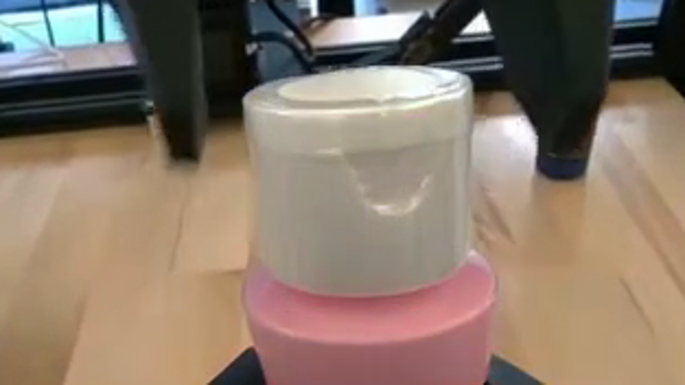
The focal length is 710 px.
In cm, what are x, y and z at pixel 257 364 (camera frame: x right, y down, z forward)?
(-1.2, 2.4, 9.5)

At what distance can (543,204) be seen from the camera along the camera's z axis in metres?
0.456

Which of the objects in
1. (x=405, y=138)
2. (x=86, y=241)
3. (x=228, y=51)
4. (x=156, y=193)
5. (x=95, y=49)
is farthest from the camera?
(x=95, y=49)

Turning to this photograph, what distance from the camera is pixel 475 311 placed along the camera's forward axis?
0.268ft

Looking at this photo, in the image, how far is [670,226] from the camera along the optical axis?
0.432 m

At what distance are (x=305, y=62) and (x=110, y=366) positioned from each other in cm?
30.8

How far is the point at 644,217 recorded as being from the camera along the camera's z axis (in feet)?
1.445

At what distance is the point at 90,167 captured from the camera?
523 mm

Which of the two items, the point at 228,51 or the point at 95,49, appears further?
the point at 95,49

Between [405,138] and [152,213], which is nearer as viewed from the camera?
[405,138]

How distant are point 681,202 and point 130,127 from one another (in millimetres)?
402

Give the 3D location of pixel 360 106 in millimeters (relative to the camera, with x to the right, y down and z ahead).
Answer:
(2, -9, 75)

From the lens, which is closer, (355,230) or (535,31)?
(355,230)

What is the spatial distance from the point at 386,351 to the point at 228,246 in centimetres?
36.9

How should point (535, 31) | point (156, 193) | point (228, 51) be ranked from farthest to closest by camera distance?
point (228, 51)
point (156, 193)
point (535, 31)

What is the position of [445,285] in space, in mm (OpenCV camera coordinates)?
(12, 11, 82)

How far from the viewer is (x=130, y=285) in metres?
0.410

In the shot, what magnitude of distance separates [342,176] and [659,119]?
517mm

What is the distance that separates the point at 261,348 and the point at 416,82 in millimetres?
37

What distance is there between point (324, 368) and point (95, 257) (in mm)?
387

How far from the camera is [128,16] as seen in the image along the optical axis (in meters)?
0.090

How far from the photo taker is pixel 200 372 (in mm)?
353

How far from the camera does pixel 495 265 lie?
1.345 ft
